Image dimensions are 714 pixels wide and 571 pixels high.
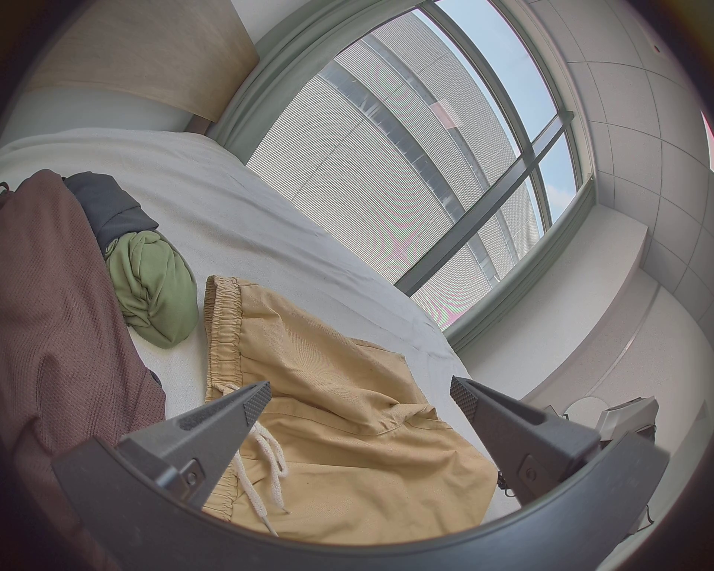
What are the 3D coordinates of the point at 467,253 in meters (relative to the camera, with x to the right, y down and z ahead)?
(0.891, -0.257, 1.412)

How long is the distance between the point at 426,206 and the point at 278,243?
3.778 feet

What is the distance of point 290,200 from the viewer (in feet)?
3.429

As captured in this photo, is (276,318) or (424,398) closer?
(276,318)

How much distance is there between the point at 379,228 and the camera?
1.278m

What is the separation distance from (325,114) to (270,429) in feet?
4.186

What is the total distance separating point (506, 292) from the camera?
5.106 feet

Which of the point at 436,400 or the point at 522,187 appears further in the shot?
the point at 522,187

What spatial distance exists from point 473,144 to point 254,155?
4.728 feet

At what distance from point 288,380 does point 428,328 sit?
111.0cm

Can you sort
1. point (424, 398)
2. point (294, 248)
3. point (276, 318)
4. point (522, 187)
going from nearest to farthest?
point (276, 318)
point (424, 398)
point (294, 248)
point (522, 187)

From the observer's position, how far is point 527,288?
5.203 ft

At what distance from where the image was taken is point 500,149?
1100 millimetres

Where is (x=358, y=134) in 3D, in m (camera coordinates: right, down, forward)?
(0.010, -0.864, 0.927)

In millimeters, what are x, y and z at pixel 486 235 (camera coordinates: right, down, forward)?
(1057, -409, 1364)

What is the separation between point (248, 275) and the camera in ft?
0.977

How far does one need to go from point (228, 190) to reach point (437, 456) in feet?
2.506

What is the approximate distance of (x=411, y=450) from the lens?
0.725 feet

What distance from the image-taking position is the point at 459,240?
1.300 m

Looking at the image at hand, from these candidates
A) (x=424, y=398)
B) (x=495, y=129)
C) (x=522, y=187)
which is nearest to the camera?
(x=424, y=398)

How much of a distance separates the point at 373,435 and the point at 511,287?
1.994 metres

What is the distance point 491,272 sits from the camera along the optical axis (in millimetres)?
1578

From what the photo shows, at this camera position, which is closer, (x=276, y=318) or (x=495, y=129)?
(x=276, y=318)
